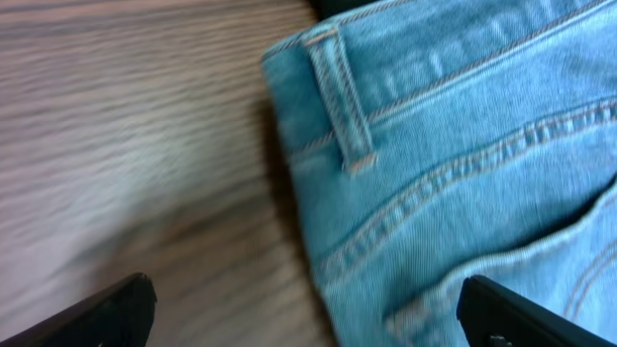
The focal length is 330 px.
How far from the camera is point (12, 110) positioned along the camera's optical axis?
12.3 centimetres

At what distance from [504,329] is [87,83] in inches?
6.49

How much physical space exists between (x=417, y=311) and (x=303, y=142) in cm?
7.9

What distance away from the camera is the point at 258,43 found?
159 mm

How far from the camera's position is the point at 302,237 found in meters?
0.16

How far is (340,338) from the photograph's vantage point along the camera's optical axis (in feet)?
0.43

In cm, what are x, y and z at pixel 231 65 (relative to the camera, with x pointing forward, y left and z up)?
(15.4, 3.6, 5.1)

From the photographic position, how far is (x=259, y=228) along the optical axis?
152mm

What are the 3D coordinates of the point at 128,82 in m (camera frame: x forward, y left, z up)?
(0.138, 0.077, 0.039)

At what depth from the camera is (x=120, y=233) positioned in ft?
0.43

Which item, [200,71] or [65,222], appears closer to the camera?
[65,222]

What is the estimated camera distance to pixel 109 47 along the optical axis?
0.448 ft

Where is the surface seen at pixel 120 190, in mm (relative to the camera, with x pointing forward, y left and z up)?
(133, 77, -7)

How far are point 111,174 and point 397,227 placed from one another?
117mm

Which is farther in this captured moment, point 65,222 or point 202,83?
point 202,83

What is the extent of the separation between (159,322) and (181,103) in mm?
93

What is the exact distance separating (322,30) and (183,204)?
9.1 centimetres

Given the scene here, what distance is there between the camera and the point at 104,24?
137mm

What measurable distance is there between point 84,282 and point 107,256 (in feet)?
0.04

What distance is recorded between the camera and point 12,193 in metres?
0.12
